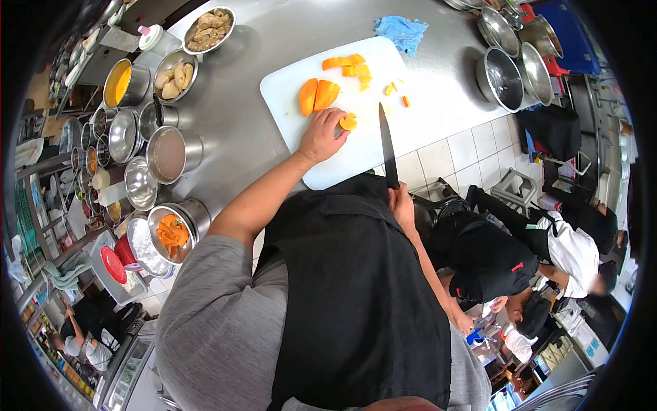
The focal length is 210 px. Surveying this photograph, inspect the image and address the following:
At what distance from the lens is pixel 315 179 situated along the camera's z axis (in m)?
0.543

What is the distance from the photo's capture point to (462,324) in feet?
2.373

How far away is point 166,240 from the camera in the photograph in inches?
17.85

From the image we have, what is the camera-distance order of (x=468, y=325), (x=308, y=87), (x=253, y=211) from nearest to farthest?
1. (x=253, y=211)
2. (x=308, y=87)
3. (x=468, y=325)

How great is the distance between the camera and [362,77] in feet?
1.507

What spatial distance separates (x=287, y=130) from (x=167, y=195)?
0.442m

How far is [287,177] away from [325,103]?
206mm

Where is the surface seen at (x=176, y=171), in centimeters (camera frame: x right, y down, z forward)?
(-38.0, -9.9, 43.9)

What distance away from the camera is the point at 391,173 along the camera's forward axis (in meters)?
0.529

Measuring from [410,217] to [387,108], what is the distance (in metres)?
0.295

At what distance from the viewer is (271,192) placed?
421 millimetres

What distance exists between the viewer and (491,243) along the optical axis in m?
0.653

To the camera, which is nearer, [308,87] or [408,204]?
[308,87]

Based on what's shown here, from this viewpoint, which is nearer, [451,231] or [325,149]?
[325,149]

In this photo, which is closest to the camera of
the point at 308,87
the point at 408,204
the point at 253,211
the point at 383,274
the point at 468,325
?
the point at 383,274

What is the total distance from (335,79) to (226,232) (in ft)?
1.441

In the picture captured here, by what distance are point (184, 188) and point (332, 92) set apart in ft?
1.672

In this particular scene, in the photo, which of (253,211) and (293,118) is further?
(293,118)

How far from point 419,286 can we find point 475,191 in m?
1.446

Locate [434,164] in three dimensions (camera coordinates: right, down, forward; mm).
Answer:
(784, -319, 1306)

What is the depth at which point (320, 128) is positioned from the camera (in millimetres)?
446

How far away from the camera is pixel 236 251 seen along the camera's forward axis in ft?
0.924

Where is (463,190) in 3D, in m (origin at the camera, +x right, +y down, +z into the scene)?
(1.063, -0.145, 1.332)
